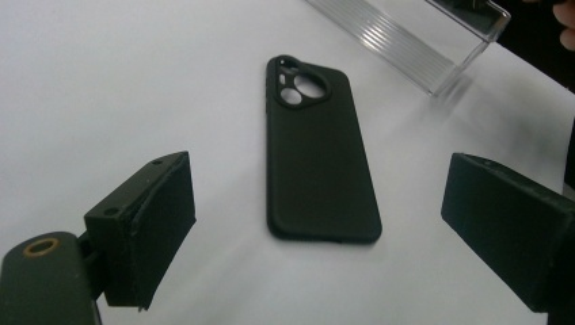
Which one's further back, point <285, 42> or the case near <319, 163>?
It would be point <285, 42>.
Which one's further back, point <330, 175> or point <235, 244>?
It would be point <330, 175>.
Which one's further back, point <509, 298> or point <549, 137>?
It would be point <549, 137>.
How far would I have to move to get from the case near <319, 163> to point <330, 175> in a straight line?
It's about 0.5 inches.
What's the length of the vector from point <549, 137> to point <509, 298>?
They're about 9.2 inches apart.
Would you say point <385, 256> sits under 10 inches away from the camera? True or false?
True.
